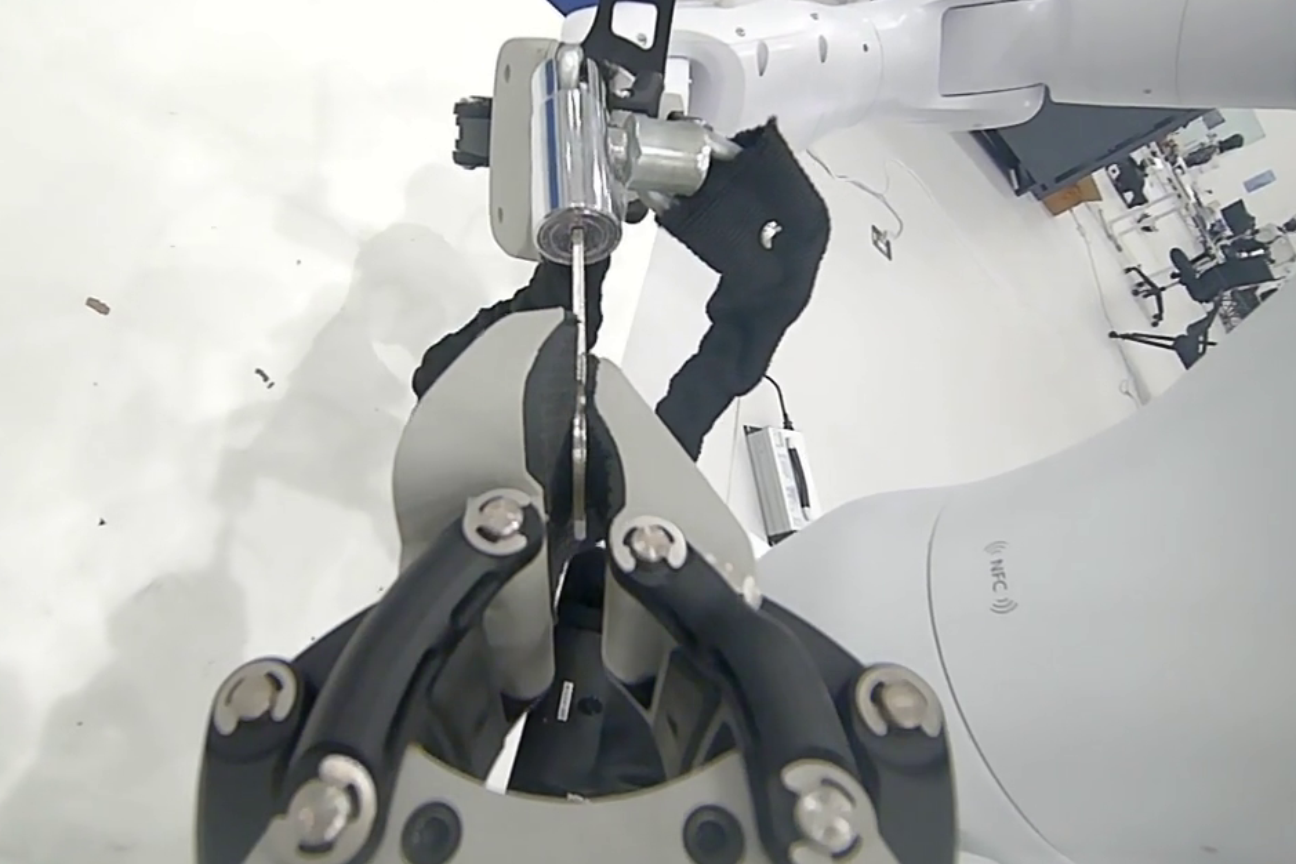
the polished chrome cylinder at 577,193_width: 16 mm
